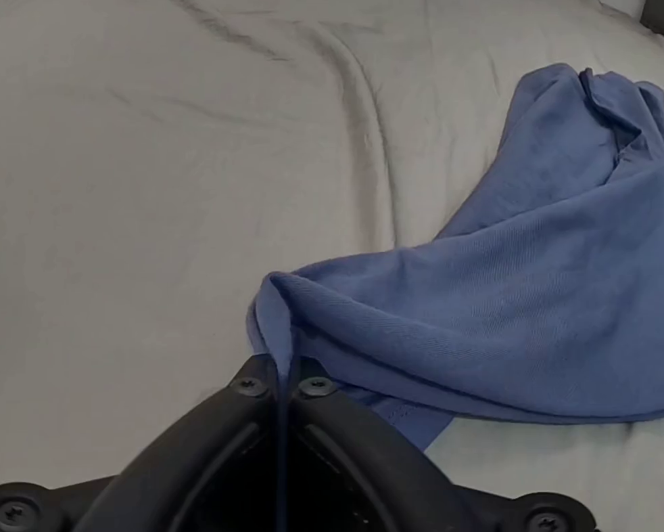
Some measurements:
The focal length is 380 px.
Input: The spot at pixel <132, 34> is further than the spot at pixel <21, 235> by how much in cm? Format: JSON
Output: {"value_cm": 15}
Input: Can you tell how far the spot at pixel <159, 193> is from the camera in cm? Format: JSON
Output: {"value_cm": 20}
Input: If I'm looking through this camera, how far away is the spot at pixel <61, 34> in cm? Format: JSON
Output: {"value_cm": 32}
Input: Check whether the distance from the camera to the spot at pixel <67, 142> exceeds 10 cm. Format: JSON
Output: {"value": true}
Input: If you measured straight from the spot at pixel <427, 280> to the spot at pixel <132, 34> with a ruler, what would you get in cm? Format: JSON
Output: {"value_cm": 39}
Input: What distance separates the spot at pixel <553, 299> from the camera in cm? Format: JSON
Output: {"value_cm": 17}
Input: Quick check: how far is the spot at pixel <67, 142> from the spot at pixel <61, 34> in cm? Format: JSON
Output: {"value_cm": 26}
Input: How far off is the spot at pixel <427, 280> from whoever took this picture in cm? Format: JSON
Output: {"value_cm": 17}
